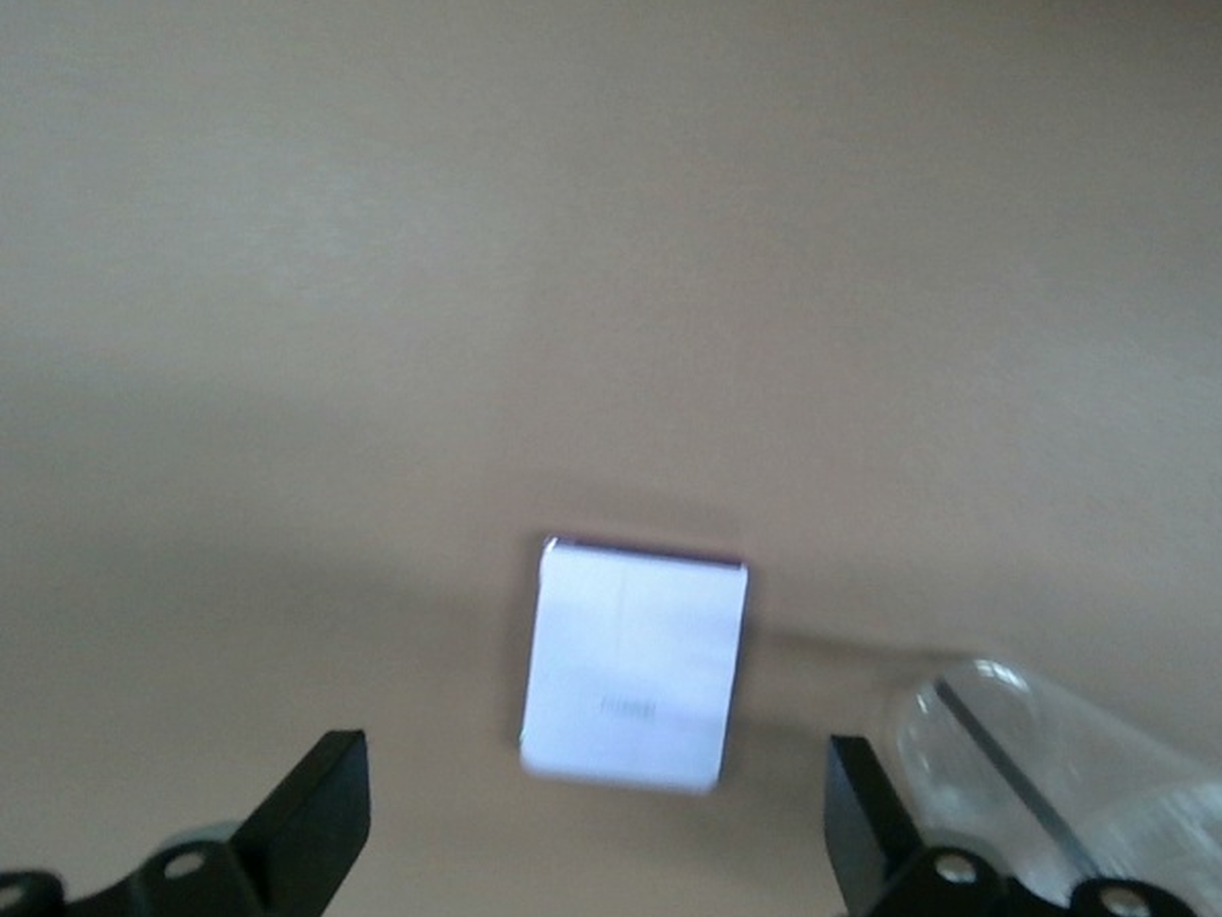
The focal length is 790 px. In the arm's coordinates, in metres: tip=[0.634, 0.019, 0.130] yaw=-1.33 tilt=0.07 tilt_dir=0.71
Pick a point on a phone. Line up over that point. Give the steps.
Phone: pixel (634, 663)
Where the gripper would land: (634, 614)
Offset right in the picture ~ 0.000 m
Offset up in the picture ~ -0.017 m
Picture right, in the arm's axes = (cos(yaw), sin(yaw)) = (cos(-1.33), sin(-1.33)) = (0.238, -0.971)
Picture up, in the arm's axes = (-sin(yaw), cos(yaw)) = (0.971, 0.238)
Move = offset right * picture right + offset up * picture up = 0.000 * (0.238, -0.971) + (-0.017) * (0.971, 0.238) = (-0.017, -0.004) m
Goal = tip + move = (0.634, 0.019) + (-0.017, -0.004) = (0.617, 0.015) m
Length of the move = sqrt((-0.017)**2 + (-0.004)**2) = 0.017 m
Lined up already (within 0.02 m)? 0.017 < 0.02, so yes
